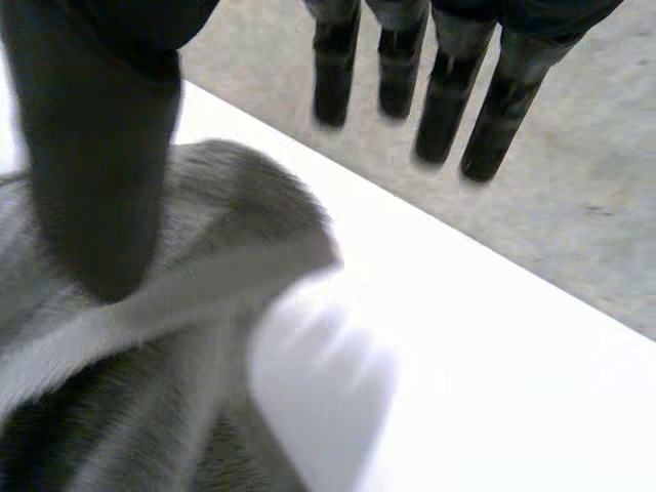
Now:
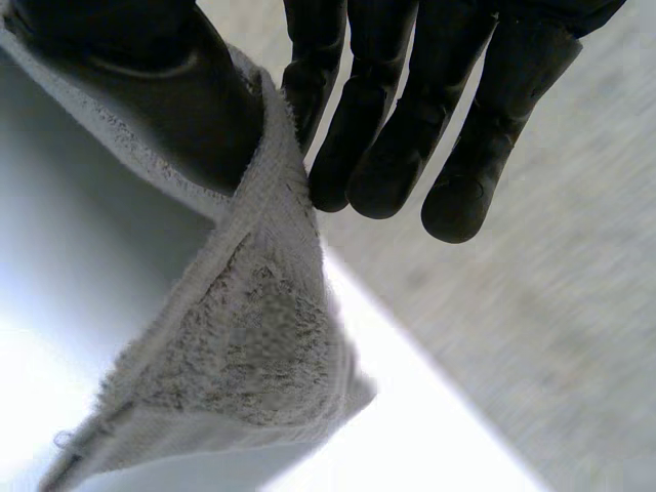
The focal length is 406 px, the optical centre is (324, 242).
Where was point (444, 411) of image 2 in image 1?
[494, 277]
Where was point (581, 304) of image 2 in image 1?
[606, 126]
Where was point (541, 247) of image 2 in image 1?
[550, 80]
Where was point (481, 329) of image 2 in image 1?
[508, 188]
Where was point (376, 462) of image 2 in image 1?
[443, 338]
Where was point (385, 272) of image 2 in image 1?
[396, 164]
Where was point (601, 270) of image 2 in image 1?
[619, 81]
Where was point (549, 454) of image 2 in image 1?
[608, 287]
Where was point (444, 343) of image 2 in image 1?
[475, 215]
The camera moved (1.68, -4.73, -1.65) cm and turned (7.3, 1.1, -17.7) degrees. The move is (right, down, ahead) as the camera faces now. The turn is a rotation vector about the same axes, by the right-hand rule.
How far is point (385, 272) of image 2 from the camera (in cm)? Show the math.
Same point in image 1: (396, 164)
Lens distortion: small
Corrected for the turn = (396, 164) rotated by (-7.3, -1.1, 17.7) degrees = (399, 240)
Disparity in y = 240 - 272 = -32 px
Pixels from centre = 240 - 242 = -2 px
Depth = (focal length · move down - pixels from centre · move ahead) / disparity = (406 · (-4.73) - (-2) · (-1.65)) / (-32) = (-1920.38 - 3.3) / (-32) = -1923.68 / (-32) = 60.1 cm
